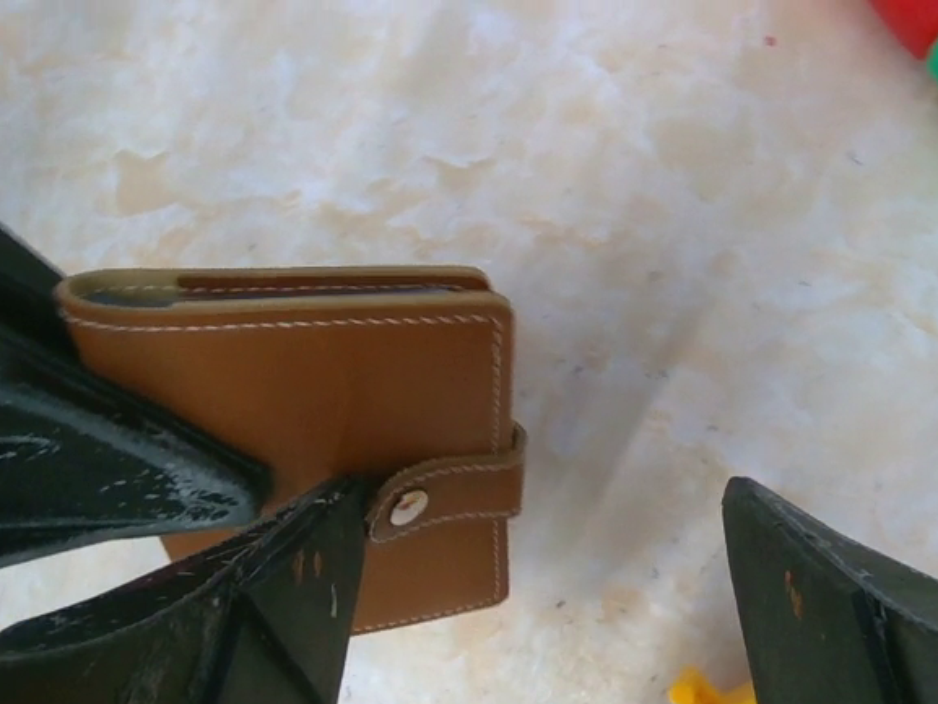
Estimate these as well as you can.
<question>quick check: the card holder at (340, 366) left or right of the tool tip</question>
<answer>left</answer>
<question>Tell me how far into the scene the card holder sits, measured from the camera. (in centimeters) No need to be exact.</question>
<answer>12 cm</answer>
